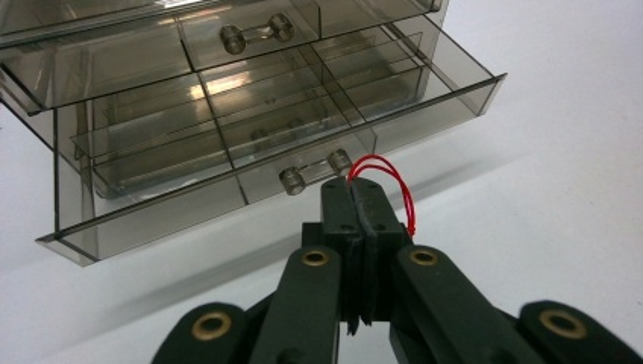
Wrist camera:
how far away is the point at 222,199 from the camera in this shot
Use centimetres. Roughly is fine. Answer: 15
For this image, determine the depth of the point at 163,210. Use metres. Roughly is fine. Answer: 0.14
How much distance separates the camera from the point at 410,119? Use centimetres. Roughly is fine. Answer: 17
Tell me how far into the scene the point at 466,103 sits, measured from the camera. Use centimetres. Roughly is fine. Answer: 18
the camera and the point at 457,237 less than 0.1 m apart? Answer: No
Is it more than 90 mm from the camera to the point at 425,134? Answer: Yes
